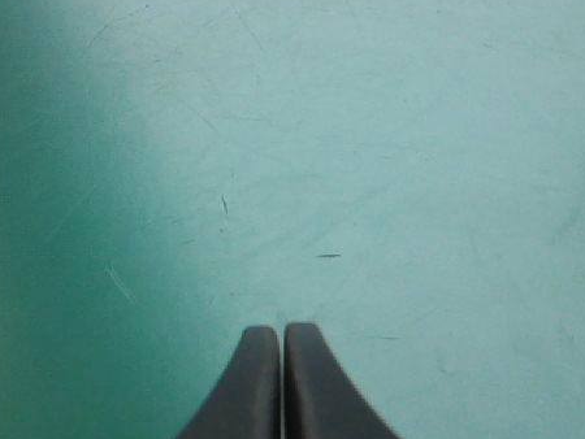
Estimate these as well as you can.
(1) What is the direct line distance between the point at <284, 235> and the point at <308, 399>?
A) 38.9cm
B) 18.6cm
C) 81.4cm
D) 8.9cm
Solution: B)
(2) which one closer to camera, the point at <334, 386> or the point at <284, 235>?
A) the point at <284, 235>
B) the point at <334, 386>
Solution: B)
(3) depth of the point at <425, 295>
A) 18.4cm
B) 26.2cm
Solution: B)
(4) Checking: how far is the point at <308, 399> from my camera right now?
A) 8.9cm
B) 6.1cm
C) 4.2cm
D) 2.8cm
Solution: A)
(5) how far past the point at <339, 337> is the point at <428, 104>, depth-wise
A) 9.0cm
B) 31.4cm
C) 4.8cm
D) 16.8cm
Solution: C)
